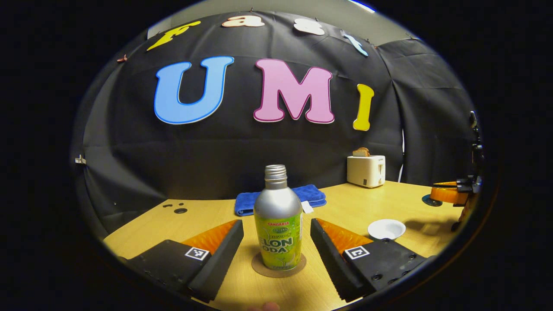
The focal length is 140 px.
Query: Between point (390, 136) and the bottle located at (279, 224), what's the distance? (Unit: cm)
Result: 98
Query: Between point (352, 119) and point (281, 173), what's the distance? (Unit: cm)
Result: 62
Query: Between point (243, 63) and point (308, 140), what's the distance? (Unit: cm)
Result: 43
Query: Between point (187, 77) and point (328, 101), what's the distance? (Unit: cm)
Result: 58
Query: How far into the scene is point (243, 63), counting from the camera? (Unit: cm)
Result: 40
